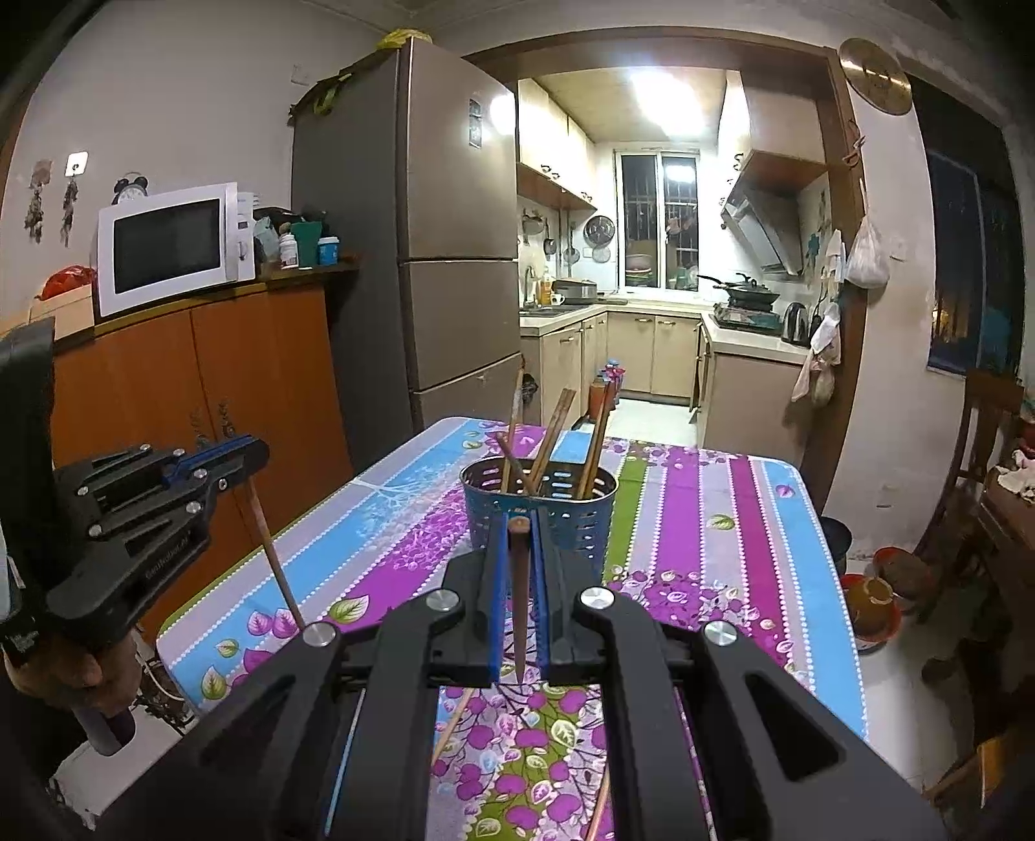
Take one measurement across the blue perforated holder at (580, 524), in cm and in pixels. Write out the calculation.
Real span ≈ 14.3 cm
Edge pixels: (465, 500), (610, 523)
Span in the image = √((610 − 465)² + (523 − 500)²) = 147 px
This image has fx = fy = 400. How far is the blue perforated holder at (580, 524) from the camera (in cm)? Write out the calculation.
Distance = focal length × real span / span in the image = 400 × 14.3 / 147 = 38.9 cm
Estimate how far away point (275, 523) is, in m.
0.916
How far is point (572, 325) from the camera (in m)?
2.291
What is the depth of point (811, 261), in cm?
149.8
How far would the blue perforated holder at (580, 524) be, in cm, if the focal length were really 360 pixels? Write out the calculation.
Distance = focal length × real span / span in the image = 360 × 14.3 / 147 = 35.0 cm
